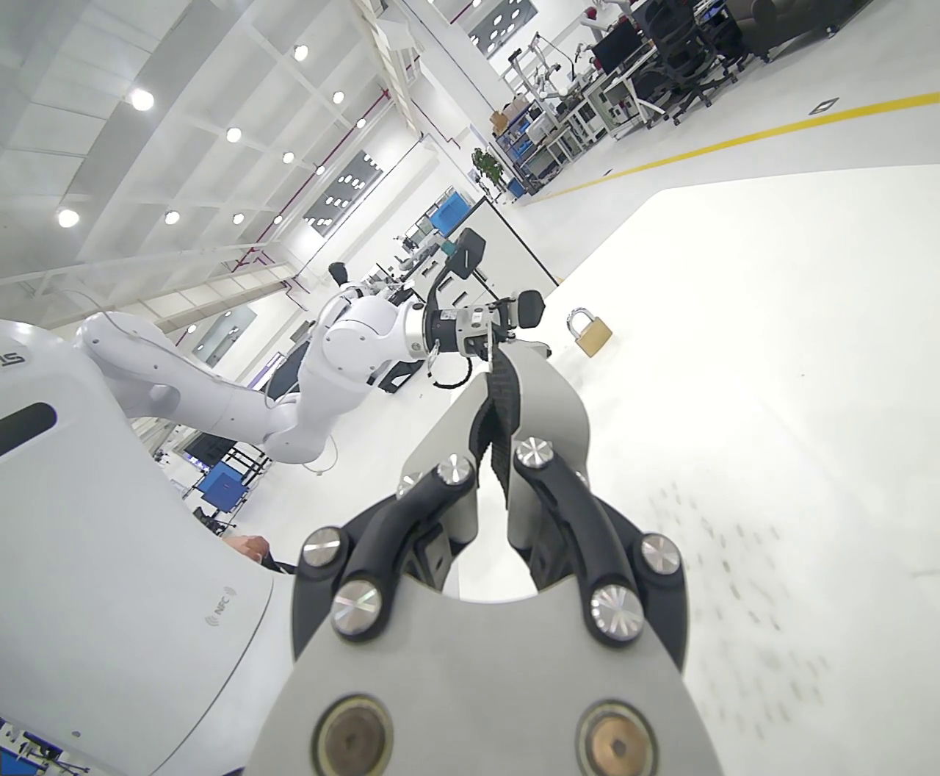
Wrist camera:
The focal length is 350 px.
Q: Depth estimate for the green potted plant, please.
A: Close to 225.4 inches.
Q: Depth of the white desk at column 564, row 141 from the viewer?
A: About 211.8 inches.
